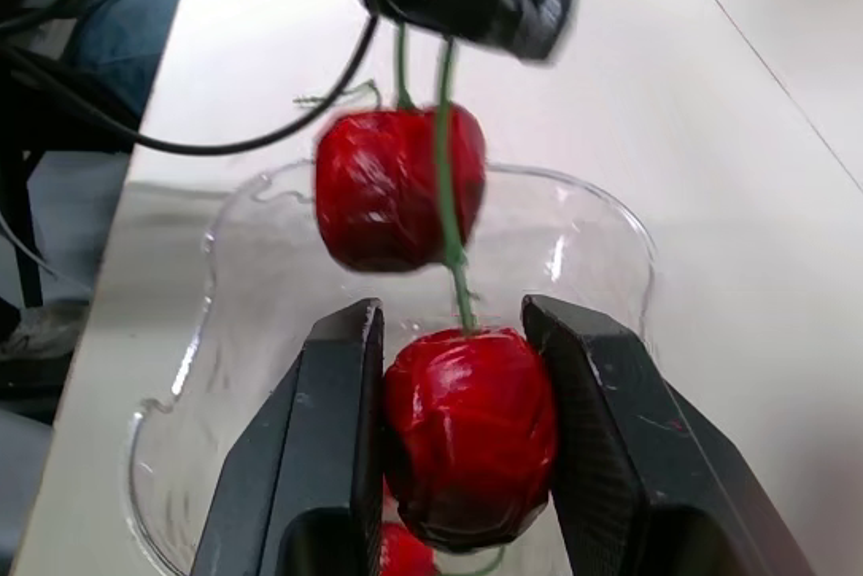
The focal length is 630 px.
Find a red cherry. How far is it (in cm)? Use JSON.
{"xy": [471, 444], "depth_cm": 7.0}
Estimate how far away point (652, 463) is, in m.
0.061
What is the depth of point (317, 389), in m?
0.073
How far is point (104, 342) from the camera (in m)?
0.286
